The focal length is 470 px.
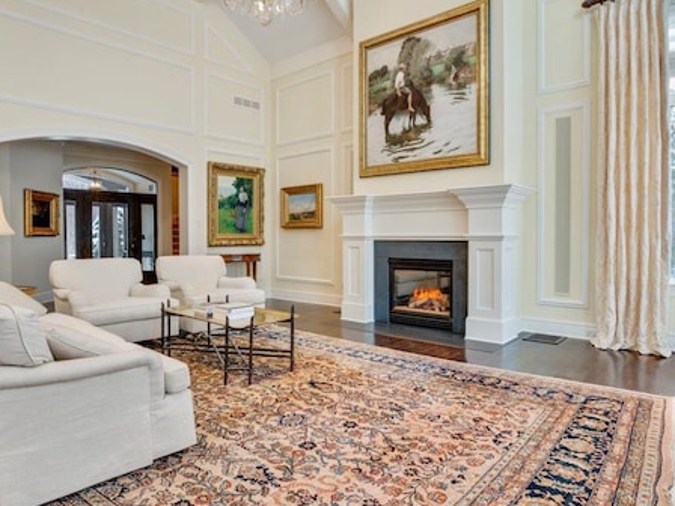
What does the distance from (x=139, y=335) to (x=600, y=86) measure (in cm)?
528

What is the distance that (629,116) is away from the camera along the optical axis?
14.5 ft

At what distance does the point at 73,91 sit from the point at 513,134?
17.7ft

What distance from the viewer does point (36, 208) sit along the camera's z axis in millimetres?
7536

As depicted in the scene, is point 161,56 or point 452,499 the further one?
point 161,56

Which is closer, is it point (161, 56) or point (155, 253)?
point (161, 56)

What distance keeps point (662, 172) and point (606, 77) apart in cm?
109

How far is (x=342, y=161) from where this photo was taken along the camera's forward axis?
281 inches

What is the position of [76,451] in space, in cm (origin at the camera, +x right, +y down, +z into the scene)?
(-114, 87, 208)

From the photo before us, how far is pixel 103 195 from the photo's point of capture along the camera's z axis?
33.7 feet

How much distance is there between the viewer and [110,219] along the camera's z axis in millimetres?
10507

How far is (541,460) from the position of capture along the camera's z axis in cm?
232

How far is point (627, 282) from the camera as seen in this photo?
14.6 feet

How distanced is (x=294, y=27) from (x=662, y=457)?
708 cm

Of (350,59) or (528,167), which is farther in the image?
(350,59)

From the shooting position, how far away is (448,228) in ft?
17.5

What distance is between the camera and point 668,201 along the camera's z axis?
166 inches

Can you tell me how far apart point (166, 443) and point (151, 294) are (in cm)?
299

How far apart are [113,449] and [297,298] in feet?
18.7

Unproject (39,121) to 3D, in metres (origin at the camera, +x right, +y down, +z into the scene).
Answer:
(-3.59, -1.59, 5.73)

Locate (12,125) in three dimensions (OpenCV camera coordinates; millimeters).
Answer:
(-3769, -1481, 5528)

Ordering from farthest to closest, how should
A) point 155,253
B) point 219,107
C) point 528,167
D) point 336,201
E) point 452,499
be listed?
point 155,253
point 219,107
point 336,201
point 528,167
point 452,499

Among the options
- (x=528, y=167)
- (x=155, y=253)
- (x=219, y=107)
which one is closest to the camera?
(x=528, y=167)
